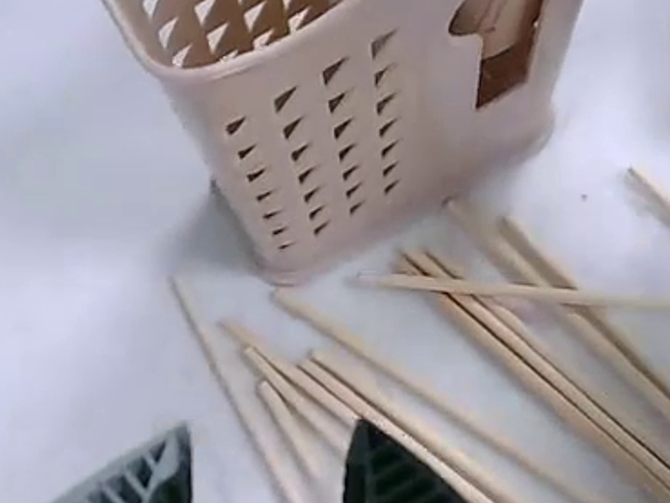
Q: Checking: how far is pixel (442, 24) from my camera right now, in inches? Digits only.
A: 9.4
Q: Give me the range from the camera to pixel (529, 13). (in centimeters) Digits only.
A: 27.3
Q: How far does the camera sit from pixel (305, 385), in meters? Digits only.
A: 0.308
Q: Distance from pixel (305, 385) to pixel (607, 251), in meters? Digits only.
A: 0.122
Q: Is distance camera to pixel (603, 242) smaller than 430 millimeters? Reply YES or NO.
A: YES
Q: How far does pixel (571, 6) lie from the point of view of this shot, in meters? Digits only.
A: 0.275
